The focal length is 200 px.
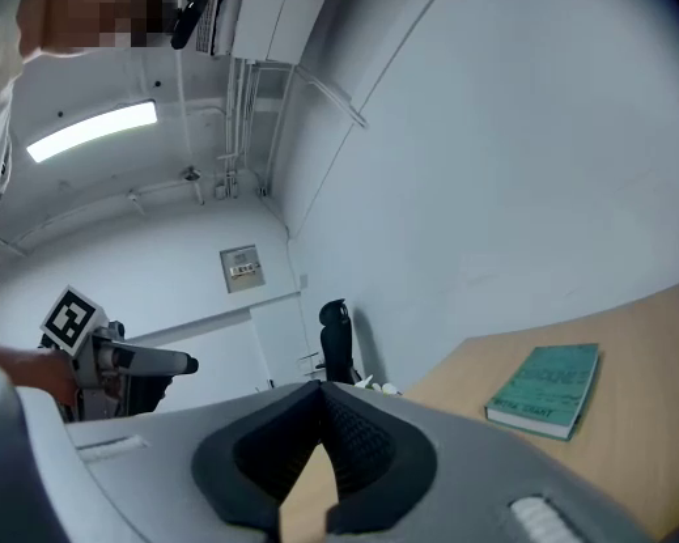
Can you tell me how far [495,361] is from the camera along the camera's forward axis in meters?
0.457

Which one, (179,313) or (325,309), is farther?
(179,313)

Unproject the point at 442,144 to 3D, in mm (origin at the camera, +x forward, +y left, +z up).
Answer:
(724, -435, 533)

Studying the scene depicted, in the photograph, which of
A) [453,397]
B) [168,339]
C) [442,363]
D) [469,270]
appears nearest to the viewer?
[453,397]

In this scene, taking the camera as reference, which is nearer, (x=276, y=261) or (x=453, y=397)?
(x=453, y=397)

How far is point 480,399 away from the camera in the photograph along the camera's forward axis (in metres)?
0.332

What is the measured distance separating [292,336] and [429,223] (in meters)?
1.851

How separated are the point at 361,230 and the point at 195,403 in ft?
7.581

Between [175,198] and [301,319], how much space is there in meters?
2.146

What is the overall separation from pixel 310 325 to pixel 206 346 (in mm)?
1187

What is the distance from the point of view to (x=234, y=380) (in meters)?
1.756

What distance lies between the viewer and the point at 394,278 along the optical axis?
3.736 feet

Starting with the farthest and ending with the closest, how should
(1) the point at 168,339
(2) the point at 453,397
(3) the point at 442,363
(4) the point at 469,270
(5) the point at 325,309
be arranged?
(1) the point at 168,339
(5) the point at 325,309
(4) the point at 469,270
(3) the point at 442,363
(2) the point at 453,397

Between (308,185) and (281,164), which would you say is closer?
(308,185)

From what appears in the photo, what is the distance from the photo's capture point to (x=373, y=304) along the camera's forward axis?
1.343 metres

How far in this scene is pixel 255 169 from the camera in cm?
213.4

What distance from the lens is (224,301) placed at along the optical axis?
75.77 inches

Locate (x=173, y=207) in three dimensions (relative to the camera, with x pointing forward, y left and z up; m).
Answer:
(1.921, 1.999, 0.832)

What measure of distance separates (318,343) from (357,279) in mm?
1081

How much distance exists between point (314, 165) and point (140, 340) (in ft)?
8.053

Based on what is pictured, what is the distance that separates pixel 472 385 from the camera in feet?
1.317

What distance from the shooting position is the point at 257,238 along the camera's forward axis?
229.3 cm

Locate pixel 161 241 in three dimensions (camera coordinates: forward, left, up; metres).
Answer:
(1.762, 2.006, 0.388)
